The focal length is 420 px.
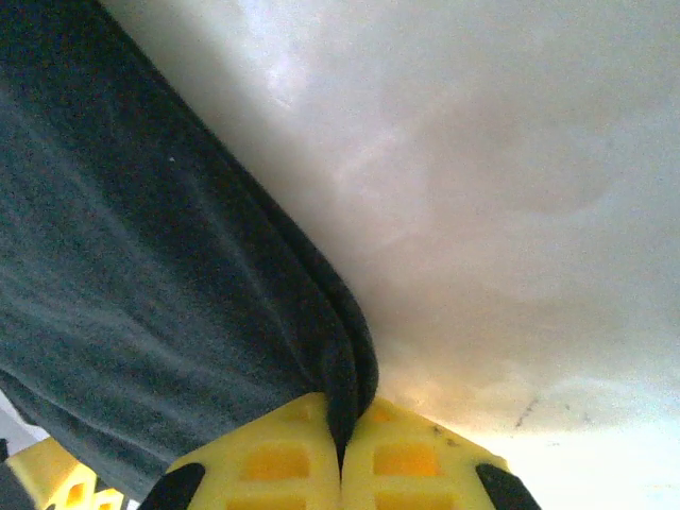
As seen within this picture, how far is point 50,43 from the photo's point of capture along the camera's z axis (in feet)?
0.23

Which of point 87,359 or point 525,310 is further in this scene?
point 87,359

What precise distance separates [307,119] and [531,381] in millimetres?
56

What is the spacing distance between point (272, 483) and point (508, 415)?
0.04 m

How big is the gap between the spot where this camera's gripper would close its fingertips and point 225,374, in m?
0.03

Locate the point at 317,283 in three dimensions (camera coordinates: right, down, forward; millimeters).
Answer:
(-4, 4, 79)

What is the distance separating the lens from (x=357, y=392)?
0.08m

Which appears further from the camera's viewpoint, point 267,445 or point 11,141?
point 11,141

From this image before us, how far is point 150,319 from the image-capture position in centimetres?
10.3

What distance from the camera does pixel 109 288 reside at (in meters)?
0.10

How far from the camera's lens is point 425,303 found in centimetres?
7.1

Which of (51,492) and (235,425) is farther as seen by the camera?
(51,492)

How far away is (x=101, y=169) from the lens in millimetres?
81

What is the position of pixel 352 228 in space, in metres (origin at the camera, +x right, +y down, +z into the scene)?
(0.002, -0.005, 0.069)

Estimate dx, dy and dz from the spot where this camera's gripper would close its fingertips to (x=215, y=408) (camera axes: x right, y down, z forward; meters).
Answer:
(-0.035, 0.006, 0.021)

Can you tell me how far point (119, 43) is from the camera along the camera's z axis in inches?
2.69

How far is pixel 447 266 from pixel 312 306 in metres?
0.03

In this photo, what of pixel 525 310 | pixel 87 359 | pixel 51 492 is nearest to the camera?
pixel 525 310

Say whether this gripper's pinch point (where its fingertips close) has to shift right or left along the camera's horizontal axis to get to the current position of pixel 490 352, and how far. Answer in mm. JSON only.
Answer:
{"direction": "right", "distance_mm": 25}

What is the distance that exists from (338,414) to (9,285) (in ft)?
0.39

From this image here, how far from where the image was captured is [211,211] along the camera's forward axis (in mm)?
77

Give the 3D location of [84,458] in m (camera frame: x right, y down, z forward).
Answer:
(-0.118, 0.092, 0.191)

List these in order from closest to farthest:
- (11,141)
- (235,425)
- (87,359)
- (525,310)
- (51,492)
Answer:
(525,310) → (11,141) → (235,425) → (87,359) → (51,492)

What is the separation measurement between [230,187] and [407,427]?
53mm

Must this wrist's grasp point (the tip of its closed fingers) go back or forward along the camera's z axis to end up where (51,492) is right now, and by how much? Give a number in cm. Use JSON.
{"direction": "forward", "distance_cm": 9.2}

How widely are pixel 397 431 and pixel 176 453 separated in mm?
99

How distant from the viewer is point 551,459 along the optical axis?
0.256 feet
